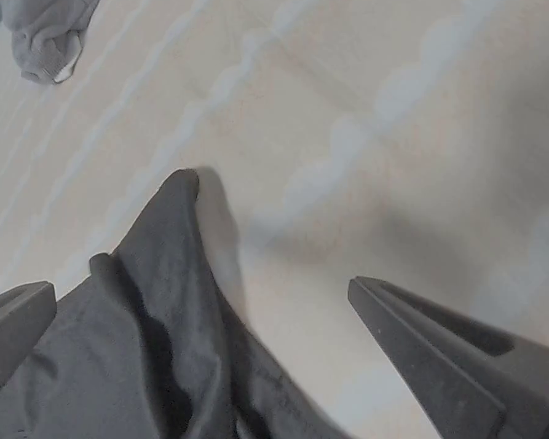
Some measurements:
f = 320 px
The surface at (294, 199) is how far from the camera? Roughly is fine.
14cm.
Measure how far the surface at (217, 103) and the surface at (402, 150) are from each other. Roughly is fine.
10cm.
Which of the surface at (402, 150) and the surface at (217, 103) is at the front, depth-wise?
The surface at (402, 150).
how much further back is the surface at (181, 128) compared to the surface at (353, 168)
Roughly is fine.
5cm.
